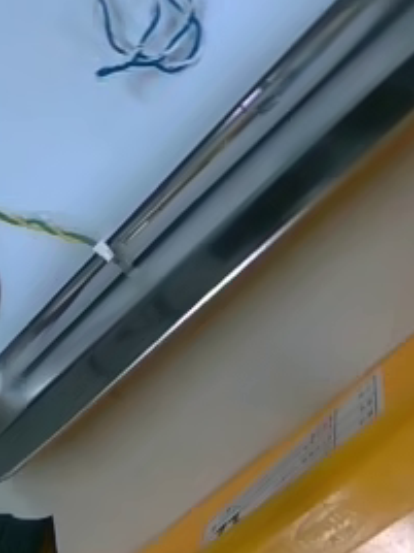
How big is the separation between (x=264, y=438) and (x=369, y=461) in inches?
3.58

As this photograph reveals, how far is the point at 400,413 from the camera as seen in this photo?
16.8cm

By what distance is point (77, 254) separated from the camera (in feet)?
0.787

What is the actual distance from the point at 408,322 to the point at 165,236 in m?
0.072

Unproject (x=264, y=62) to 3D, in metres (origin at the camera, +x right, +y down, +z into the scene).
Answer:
(0.014, -0.053, 0.198)

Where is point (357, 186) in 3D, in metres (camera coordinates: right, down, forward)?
(0.040, -0.024, 0.213)

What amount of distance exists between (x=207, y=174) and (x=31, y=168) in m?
0.052

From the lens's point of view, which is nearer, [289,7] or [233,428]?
[289,7]

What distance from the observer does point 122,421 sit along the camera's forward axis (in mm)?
270

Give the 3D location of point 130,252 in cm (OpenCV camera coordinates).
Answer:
(-2.1, -0.7, 23.0)

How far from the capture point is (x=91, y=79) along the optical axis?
0.212m

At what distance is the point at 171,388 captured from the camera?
25.9cm

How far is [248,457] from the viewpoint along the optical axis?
26.5cm

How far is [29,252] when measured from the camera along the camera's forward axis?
0.800ft

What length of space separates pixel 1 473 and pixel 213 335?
0.072 meters

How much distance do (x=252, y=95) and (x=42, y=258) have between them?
3.26 inches

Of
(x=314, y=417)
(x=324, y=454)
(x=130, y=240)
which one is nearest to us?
(x=324, y=454)

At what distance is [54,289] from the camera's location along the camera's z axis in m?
0.248

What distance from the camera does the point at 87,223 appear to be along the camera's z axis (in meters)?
0.234

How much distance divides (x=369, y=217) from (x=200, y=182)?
4.6cm

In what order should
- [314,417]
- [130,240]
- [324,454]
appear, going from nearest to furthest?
[324,454]
[130,240]
[314,417]

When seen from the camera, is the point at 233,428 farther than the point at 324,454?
Yes
